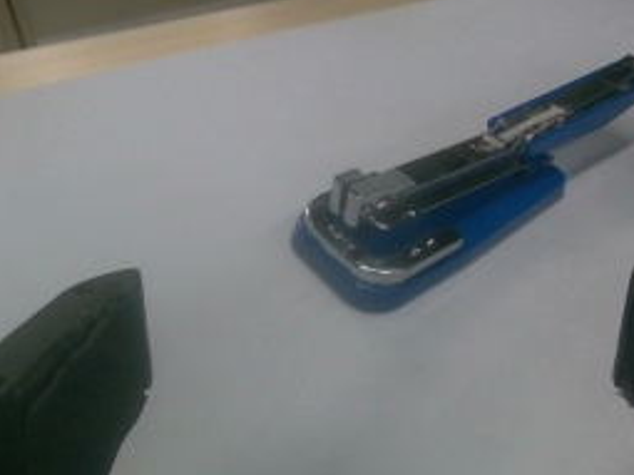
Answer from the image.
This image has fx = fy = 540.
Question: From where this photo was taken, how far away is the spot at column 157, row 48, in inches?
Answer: 15.9 inches

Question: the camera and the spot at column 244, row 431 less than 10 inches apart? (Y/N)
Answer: Y

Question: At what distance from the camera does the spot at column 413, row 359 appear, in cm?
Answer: 18.8 centimetres

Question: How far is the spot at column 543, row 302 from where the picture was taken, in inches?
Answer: 8.3 inches

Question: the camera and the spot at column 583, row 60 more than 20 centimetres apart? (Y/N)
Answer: Y

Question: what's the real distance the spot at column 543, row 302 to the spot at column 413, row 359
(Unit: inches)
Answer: 2.5 inches

